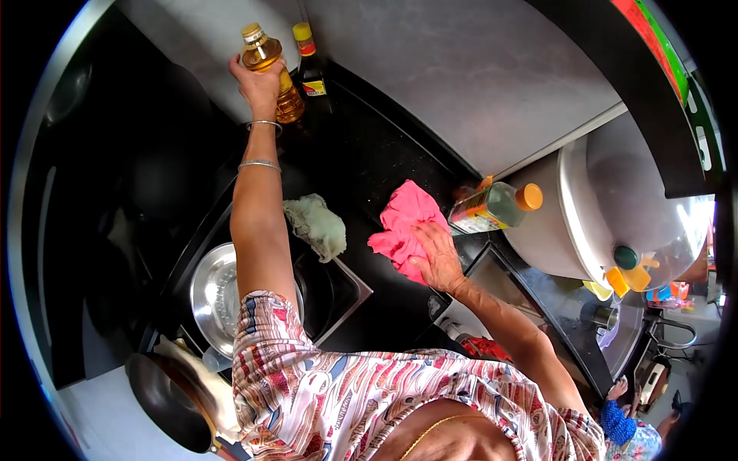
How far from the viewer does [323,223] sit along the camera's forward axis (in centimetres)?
42.1

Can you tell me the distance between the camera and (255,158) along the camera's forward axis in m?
0.285

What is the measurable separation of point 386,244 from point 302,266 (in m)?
0.180

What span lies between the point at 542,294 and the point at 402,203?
16.66 inches

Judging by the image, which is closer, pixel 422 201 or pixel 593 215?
pixel 593 215

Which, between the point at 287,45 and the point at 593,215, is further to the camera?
the point at 287,45

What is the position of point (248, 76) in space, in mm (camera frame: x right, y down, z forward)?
(-196, -248, 285)

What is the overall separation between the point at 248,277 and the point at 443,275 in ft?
1.063

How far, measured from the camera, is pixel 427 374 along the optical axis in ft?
0.682

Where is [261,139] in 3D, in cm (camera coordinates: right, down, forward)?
(-15.5, -13.0, 29.4)

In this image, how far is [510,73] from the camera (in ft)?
0.623

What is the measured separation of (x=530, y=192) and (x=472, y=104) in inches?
6.20

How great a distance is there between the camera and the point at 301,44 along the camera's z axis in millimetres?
329

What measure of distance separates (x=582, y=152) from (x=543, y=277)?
36.0cm

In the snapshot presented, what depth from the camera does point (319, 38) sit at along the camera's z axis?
0.379 meters

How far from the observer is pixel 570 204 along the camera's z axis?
8.66 inches

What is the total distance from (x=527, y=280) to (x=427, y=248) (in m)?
0.286

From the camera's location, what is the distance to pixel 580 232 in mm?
217

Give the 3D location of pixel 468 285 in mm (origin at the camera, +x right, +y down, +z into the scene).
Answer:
(182, 102, 406)

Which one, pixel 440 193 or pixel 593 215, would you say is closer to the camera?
pixel 593 215

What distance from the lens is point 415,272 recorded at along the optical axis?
1.395 ft
